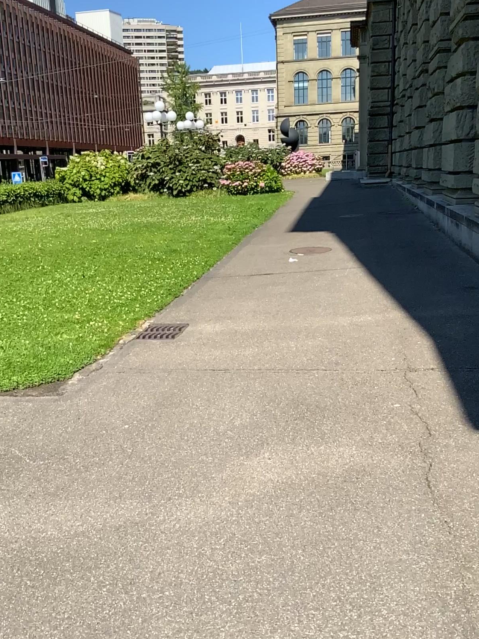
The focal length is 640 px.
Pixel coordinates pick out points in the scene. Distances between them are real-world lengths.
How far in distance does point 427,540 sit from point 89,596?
127 cm

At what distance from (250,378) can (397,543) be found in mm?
2011

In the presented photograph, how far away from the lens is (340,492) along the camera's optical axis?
2860 millimetres

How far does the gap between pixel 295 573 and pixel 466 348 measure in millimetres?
2814

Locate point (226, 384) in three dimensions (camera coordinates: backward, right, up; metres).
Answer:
(-4.28, -0.08, -0.44)

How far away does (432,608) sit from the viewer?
2.11 meters

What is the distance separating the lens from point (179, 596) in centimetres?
224

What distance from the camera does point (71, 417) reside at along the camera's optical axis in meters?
3.90

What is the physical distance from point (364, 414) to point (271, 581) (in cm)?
157

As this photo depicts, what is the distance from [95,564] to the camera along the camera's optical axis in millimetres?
2448

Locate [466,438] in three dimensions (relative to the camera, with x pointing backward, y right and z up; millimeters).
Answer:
(-3277, 1156, -608)

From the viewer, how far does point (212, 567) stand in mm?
2391

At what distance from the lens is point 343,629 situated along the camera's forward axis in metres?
2.04

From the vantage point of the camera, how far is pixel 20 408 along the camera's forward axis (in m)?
4.11

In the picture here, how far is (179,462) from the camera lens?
3.25 m

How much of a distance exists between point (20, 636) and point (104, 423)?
1.73 m

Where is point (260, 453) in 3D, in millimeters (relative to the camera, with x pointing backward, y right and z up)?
(-3293, 105, -690)
